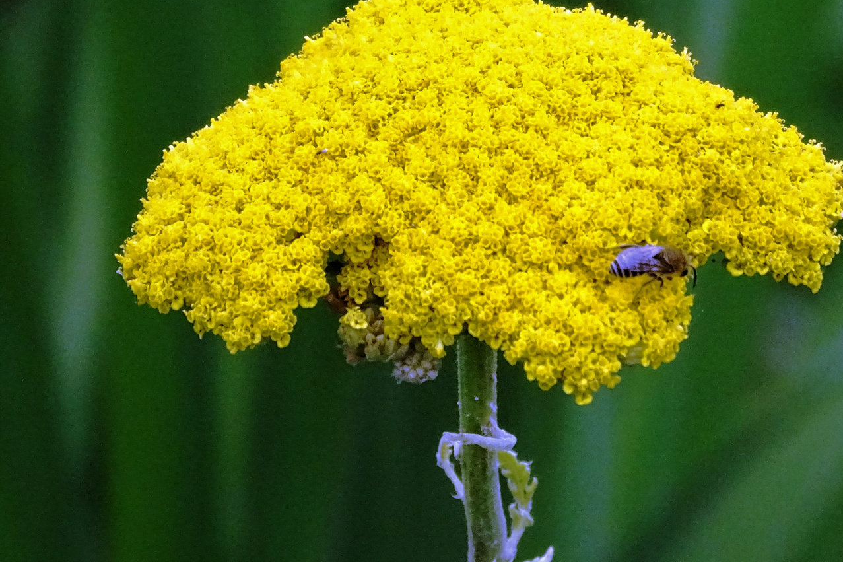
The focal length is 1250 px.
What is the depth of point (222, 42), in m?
0.238
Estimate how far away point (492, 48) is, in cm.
19.1
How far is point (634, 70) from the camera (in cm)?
19.3
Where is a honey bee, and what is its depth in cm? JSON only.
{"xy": [653, 263], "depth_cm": 16.7}
